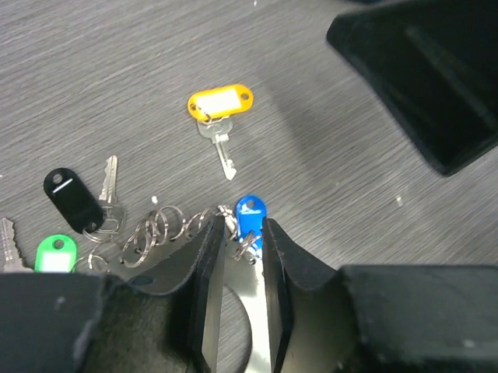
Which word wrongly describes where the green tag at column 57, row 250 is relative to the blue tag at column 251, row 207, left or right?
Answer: right
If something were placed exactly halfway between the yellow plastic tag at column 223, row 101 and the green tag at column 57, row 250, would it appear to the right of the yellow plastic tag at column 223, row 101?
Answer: no
